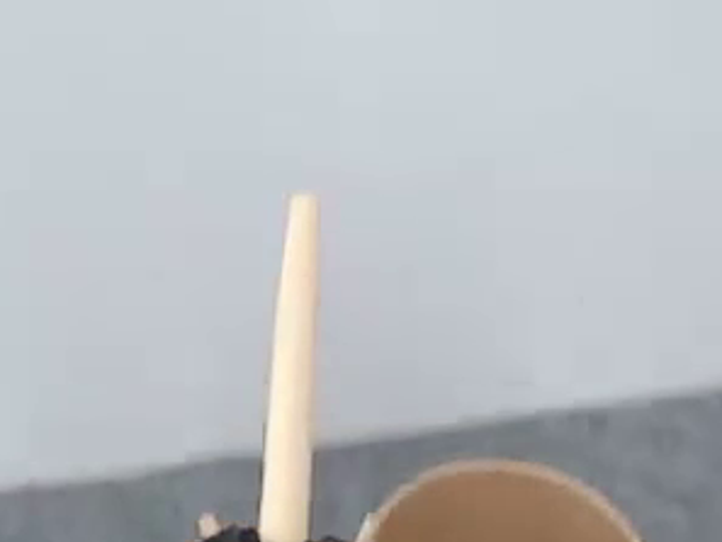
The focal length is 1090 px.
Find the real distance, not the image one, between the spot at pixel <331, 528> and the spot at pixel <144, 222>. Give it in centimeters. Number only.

17.2

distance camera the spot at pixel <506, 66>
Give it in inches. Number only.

19.2

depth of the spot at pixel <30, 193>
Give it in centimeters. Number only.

46.8

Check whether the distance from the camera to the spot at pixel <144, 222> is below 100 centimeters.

Yes.

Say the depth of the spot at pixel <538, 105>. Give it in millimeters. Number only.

503

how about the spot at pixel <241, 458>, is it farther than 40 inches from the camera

No.

